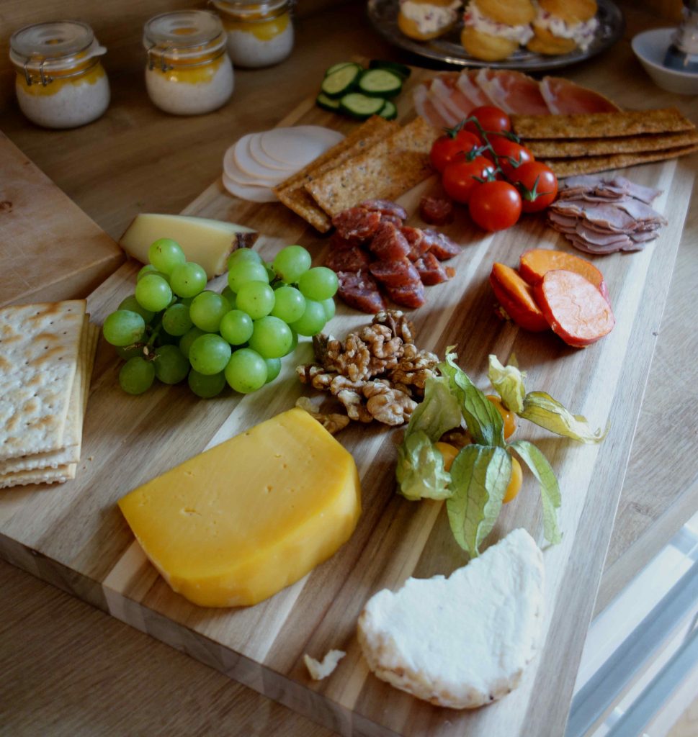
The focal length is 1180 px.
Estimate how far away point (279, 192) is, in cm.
78.5
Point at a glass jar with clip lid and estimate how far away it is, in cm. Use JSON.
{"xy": [59, 73], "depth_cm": 83.5}
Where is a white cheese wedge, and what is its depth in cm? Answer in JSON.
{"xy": [460, 627], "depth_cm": 54.6}
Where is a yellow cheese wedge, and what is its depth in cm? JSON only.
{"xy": [249, 512], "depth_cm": 58.3}
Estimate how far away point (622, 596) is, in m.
0.624
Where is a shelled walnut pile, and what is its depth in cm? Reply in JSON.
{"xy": [369, 371], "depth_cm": 66.8}
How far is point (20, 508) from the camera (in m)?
0.607
